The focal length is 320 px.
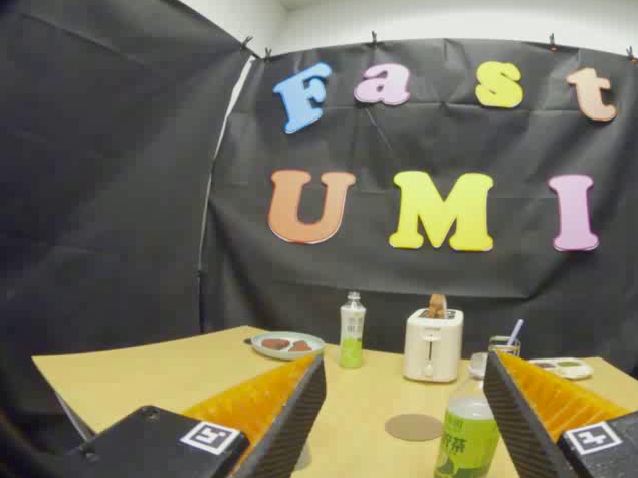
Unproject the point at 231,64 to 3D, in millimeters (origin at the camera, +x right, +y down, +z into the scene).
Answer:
(-475, -897, 1261)

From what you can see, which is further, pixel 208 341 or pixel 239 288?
pixel 239 288

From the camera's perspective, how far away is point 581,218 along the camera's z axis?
29.52 inches

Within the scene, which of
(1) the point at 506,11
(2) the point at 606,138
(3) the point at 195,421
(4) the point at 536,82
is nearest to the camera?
(3) the point at 195,421

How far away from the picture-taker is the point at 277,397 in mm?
112

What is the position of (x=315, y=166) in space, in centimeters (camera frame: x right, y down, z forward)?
(-1.9, -30.1, 116.0)

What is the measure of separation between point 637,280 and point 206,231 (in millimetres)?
1545

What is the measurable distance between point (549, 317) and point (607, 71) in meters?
1.175

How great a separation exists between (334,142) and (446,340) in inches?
34.47

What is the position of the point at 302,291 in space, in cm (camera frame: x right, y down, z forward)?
(-5.9, 19.9, 106.7)

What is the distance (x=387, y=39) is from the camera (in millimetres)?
1193

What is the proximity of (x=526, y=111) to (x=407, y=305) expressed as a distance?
2.856 ft

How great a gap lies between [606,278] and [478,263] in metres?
0.428

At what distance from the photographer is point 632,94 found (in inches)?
25.89

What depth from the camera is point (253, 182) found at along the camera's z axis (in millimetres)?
1227

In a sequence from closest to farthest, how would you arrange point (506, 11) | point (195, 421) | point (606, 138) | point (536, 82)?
point (195, 421)
point (606, 138)
point (536, 82)
point (506, 11)

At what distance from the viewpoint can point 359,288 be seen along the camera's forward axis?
1.001m

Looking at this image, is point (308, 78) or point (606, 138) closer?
point (606, 138)

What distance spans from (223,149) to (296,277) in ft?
2.276

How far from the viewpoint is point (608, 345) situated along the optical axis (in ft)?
2.070

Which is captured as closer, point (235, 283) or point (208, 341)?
point (208, 341)

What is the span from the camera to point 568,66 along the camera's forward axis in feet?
2.680

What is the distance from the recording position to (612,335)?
632 millimetres
